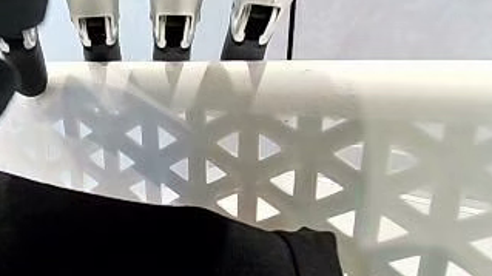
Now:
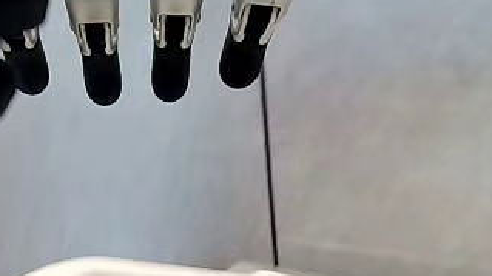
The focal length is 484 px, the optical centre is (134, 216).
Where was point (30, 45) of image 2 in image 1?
on the gripper
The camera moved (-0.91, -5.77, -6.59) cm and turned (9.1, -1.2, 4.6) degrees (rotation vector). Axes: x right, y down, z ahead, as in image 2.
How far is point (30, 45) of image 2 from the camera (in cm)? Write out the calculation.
In image 1: it moves with the camera, so can't triangulate
Depth by eye ~ 13.1 cm
